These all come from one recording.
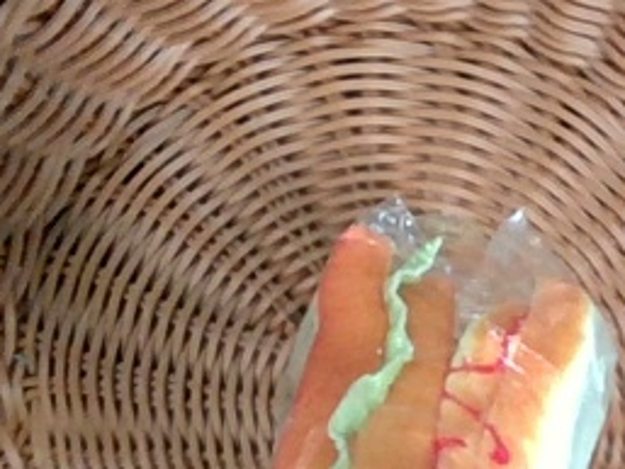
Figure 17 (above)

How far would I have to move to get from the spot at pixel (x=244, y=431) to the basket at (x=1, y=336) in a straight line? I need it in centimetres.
7.2 cm.
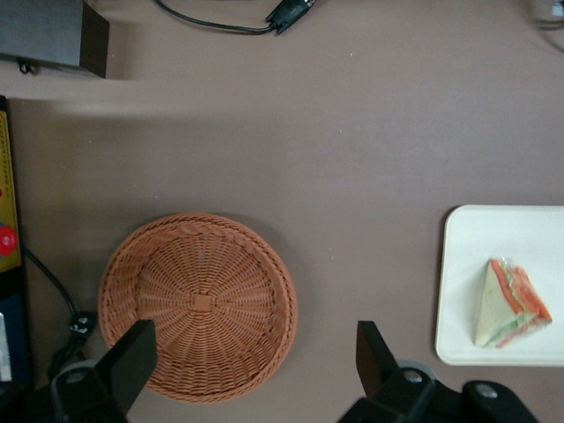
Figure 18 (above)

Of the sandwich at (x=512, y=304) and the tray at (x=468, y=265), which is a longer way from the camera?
The tray.
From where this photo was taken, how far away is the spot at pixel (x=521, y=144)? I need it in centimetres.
52.4 cm.
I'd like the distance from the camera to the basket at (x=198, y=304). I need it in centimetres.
53.4 cm.
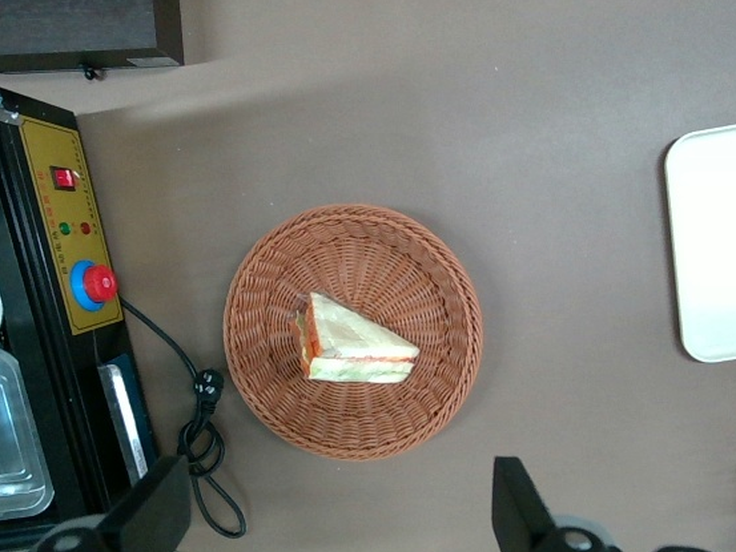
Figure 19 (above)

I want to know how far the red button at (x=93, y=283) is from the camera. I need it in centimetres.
57.3 cm.
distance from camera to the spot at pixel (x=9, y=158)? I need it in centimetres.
51.1 cm.
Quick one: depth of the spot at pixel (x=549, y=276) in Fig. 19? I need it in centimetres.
60.1 cm.
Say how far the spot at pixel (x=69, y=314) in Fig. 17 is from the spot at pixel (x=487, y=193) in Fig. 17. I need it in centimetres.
12.2 cm.
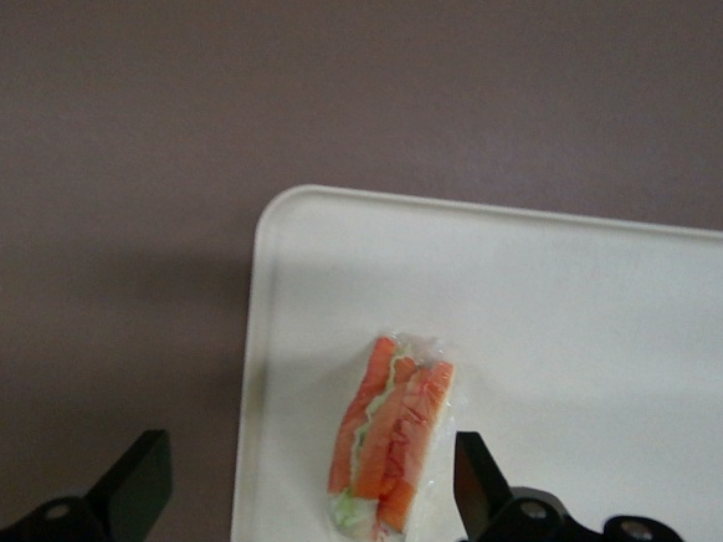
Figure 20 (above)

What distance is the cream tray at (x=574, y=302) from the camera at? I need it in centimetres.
30.0 cm.
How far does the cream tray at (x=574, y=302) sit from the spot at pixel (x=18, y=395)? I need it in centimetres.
37.4 cm.
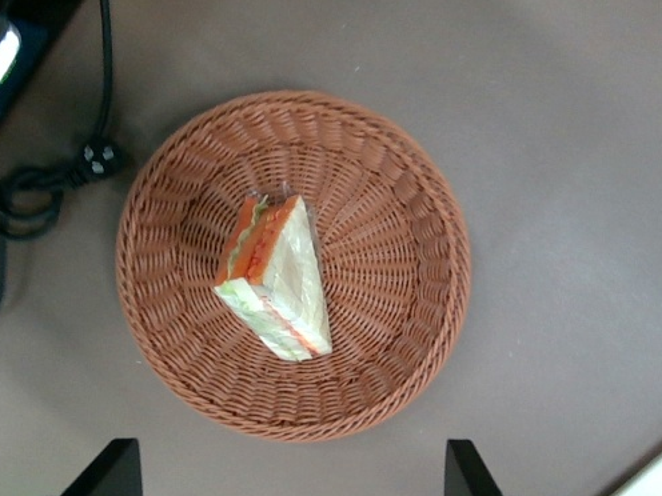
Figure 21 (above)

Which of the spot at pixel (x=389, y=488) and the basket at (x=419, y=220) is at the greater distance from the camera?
The spot at pixel (x=389, y=488).
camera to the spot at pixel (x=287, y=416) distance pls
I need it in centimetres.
45.3 cm.
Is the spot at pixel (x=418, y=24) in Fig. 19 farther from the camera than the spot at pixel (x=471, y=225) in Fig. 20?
Yes.
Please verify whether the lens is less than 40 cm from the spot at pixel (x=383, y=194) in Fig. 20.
Yes.
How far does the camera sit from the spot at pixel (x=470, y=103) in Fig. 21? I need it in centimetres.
44.5 cm.
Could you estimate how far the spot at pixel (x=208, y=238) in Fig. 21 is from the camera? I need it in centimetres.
46.5 cm.
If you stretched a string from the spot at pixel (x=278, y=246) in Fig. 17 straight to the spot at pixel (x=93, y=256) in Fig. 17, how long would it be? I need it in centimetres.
5.1 cm.
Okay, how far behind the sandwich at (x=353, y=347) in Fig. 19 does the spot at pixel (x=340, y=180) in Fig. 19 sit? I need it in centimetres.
9.4 cm.
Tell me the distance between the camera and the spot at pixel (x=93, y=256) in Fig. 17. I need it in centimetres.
27.5 cm.
